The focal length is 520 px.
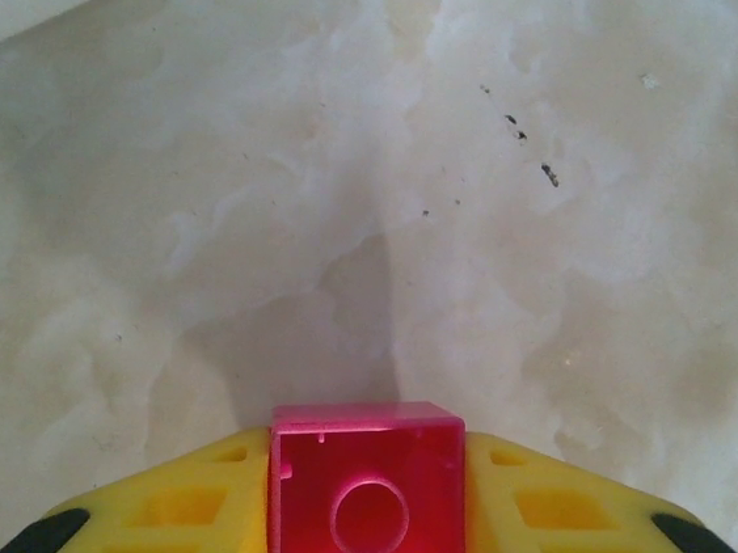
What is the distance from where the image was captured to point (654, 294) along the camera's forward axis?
126 millimetres

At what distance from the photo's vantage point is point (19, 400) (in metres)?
0.093

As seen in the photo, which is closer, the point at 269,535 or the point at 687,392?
the point at 269,535

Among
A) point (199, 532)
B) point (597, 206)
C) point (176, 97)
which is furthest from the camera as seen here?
point (597, 206)

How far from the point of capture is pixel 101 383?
3.80 inches

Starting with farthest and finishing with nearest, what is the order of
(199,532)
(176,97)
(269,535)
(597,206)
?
(597,206) > (176,97) > (269,535) > (199,532)

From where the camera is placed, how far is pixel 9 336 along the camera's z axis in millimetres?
94

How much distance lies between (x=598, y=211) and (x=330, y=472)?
88mm

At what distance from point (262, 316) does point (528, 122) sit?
0.252 ft

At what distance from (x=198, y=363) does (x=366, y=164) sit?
0.054 meters

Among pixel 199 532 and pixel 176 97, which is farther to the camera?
pixel 176 97

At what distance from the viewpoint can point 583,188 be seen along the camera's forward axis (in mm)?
124

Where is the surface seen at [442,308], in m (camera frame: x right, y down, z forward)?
(0.016, 0.007, 0.113)

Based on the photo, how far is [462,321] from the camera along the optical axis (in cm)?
11.4

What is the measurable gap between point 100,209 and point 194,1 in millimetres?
48

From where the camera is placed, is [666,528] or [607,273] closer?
[666,528]

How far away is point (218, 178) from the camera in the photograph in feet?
0.344

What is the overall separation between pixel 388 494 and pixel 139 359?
0.053 metres

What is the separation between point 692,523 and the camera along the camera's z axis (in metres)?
0.063

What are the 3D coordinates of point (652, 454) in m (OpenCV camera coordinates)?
(0.067, 0.042, 0.122)

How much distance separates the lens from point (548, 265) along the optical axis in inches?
4.73

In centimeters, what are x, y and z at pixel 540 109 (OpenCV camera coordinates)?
(4.1, -4.0, 12.4)

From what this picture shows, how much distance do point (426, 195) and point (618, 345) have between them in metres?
0.058
